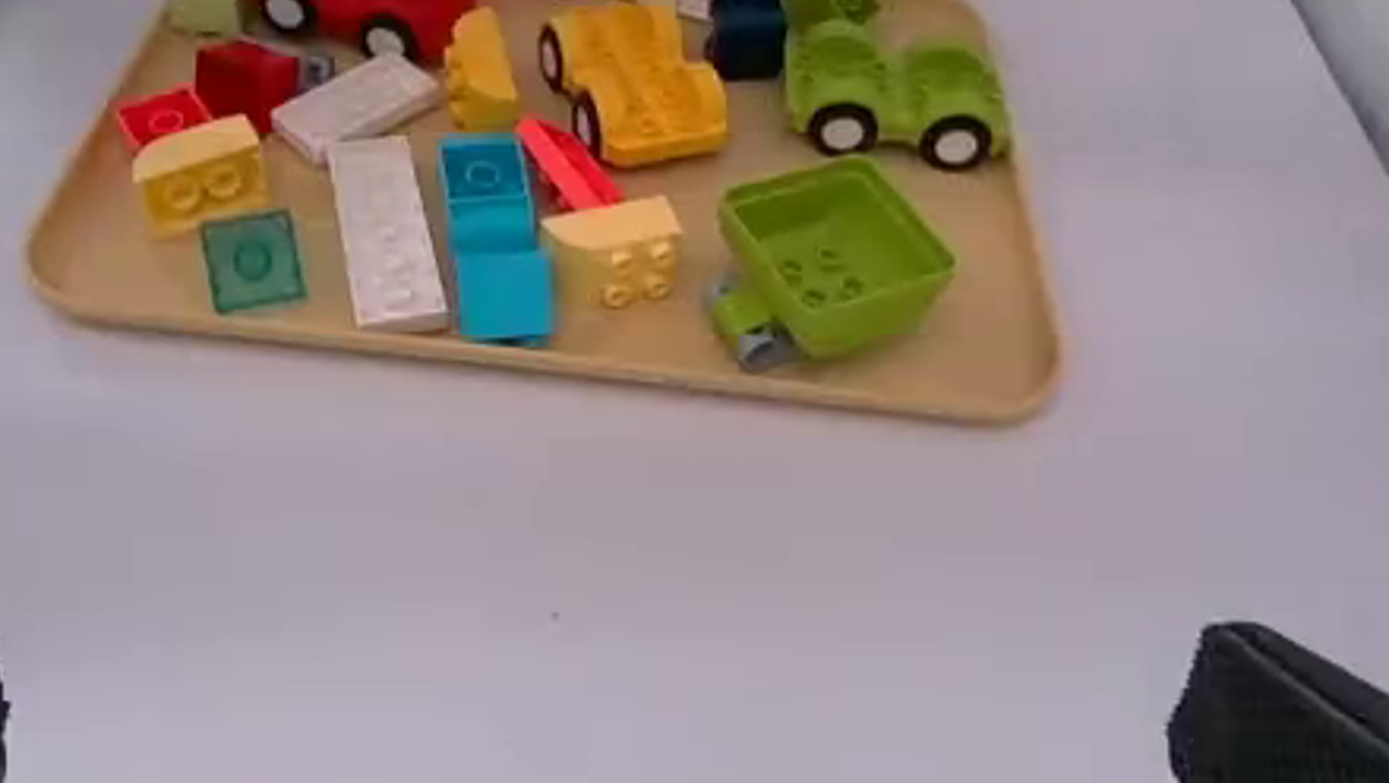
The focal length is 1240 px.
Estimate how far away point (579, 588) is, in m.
0.381
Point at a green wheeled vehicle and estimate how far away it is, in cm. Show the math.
Position in the image: (844, 273)
Opposite edges: (709, 294), (932, 233)
Size in the image = sqrt((932 - 709)^2 + (294 - 233)^2) = 231 px
Physical size: about 8.1 cm
Depth = focal length * physical size / size in the image = 1240 * 8.1 / 231 = 43.5 cm
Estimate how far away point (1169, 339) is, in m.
0.473
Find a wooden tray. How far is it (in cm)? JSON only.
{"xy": [983, 361], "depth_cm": 45.4}
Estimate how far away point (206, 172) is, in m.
0.465
